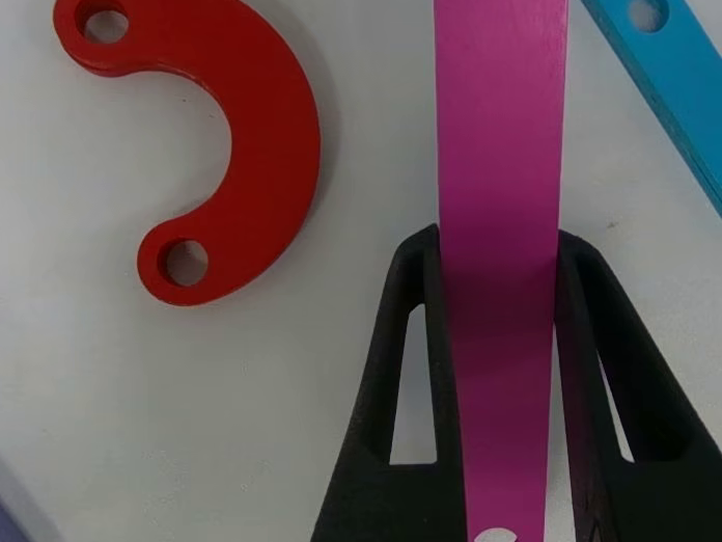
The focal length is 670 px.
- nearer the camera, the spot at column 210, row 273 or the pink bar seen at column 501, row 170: the pink bar seen at column 501, row 170
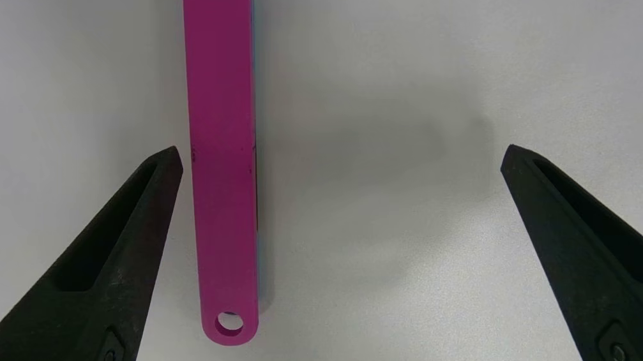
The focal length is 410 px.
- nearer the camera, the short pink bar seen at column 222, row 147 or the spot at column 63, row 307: the spot at column 63, row 307
